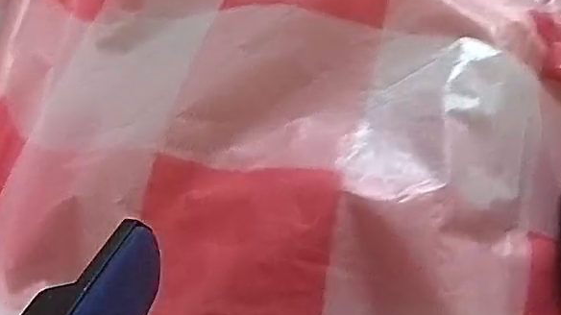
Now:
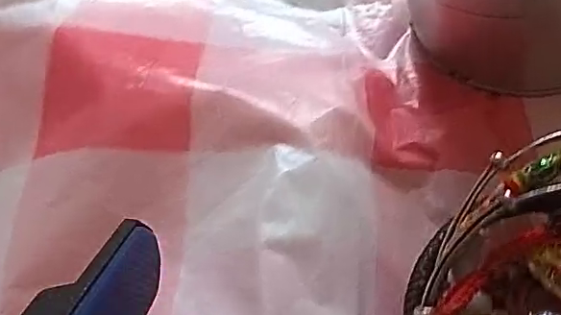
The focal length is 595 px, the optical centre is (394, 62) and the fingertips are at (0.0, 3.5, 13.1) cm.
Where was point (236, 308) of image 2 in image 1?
[416, 163]
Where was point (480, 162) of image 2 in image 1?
out of view
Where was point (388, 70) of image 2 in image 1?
[549, 12]
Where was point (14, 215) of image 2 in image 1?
[194, 54]
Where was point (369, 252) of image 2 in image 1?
[532, 145]
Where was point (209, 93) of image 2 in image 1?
out of view
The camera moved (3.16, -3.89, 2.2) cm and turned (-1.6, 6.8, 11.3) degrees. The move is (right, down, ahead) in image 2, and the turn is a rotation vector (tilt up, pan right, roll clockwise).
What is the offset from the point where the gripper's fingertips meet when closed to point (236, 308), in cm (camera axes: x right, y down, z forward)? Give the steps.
Same point in image 1: (416, 163)
Lens distortion: too large to triangulate
Depth ≈ 13.5 cm
Right of the camera ≈ -3.9 cm
Down from the camera ≈ 6.1 cm
Offset = (right, down, depth) - fingertips = (-3.9, 6.1, 13.5) - (0.0, 3.5, 13.1) = (-3.9, 2.6, 0.4) cm
Would closing now pinch that exact spot? no
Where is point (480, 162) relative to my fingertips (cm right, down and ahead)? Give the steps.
Same point in image 1: out of view, so can't triangulate
Depth ≈ 17.9 cm
Right of the camera = (x - centre x) × depth / focal length = (480 - 394) × 17.9 / 595 = 2.6 cm
Down from the camera = (y - centre y) × depth / focal length = (162 - 62) × 17.9 / 595 = 3.0 cm
Offset = (right, down, depth) - fingertips = (2.6, 3.0, 17.9) - (0.0, 3.5, 13.1) = (2.6, -0.5, 4.8) cm
Would closing now pinch that exact spot? no
